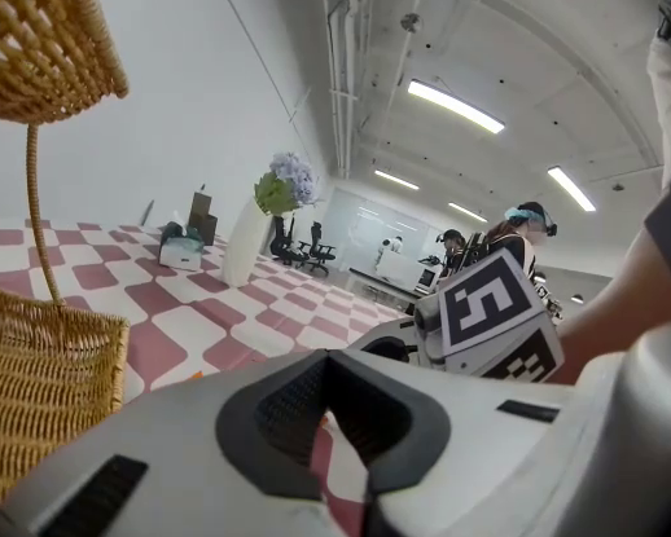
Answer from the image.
- Could you work out the distance between the point at 424,110 and the point at 444,353?
A. 1.28 metres
B. 3.64 metres
C. 2.16 metres
D. 6.12 metres
- B.
- Ranking the point at 424,110 and the point at 430,170 by distance from the camera, which comes out farther?
A. the point at 424,110
B. the point at 430,170
- B.
- Between the point at 286,294 and the point at 371,96, which is nearer the lens?
A. the point at 286,294
B. the point at 371,96
- A.
- Kindly provide the distance between the point at 371,96 and the point at 286,294.
A. 7.61 metres
B. 3.57 metres
C. 1.67 metres
- B.
